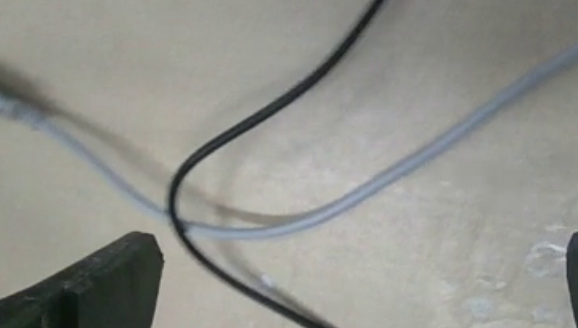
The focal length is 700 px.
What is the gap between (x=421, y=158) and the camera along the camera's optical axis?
8.72 inches

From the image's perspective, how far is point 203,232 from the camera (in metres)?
0.274

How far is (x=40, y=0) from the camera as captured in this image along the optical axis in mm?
282

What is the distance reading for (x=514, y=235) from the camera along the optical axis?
21.5 cm

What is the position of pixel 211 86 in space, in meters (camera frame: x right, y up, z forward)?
(-0.027, 0.028, 0.255)

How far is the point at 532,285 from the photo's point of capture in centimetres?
21.7

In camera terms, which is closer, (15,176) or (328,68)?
(328,68)

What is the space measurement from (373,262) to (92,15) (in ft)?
0.459

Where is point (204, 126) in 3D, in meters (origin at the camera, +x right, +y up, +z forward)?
(-0.030, 0.014, 0.261)

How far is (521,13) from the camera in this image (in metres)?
0.195

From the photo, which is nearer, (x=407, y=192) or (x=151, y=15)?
(x=407, y=192)

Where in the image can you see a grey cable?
[480, 116]

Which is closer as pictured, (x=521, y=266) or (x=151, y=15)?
(x=521, y=266)

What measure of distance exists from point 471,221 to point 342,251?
0.050 meters

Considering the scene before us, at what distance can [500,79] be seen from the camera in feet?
0.668

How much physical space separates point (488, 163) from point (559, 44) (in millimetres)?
42

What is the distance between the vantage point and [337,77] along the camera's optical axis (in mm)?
230

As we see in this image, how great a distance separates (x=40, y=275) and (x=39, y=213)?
0.032m
